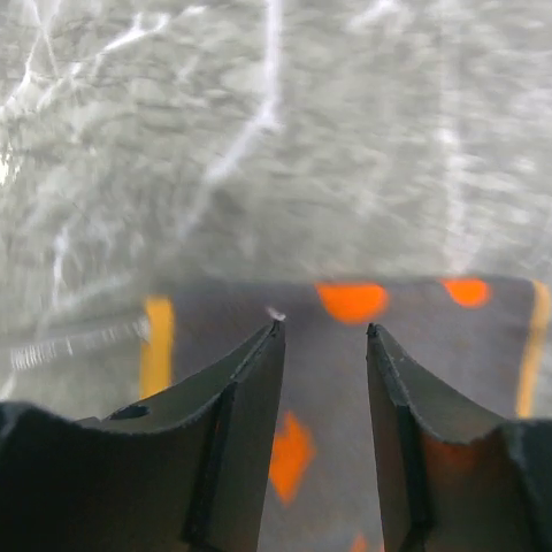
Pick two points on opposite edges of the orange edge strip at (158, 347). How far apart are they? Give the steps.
Physical size ≈ 1.1 cm
Edges: (142, 347), (172, 348)
Size in the image = sqrt((172 - 142)^2 + (348 - 347)^2) = 30 px
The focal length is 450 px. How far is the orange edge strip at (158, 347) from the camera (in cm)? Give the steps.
Distance = focal length * physical size / size in the image = 450 * 1.1 / 30 = 16.5 cm
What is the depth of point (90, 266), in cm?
16.4
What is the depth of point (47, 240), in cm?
15.6
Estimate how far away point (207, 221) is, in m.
0.186
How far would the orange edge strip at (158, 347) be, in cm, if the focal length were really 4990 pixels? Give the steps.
Distance = focal length * physical size / size in the image = 4990 * 1.1 / 30 = 183.0 cm
